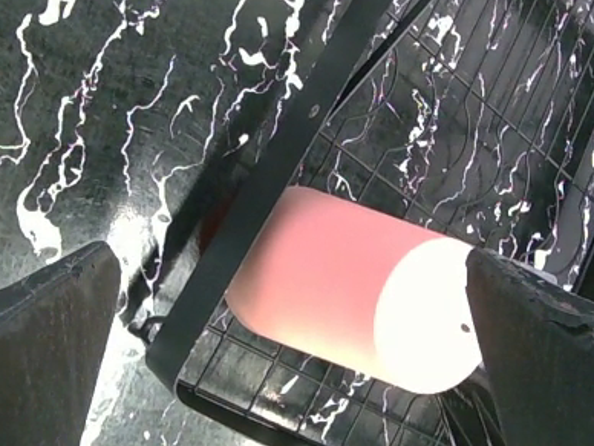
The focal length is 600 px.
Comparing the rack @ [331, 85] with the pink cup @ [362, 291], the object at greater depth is the rack.
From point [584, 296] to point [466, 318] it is 12 inches.
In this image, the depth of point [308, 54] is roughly 14 inches.
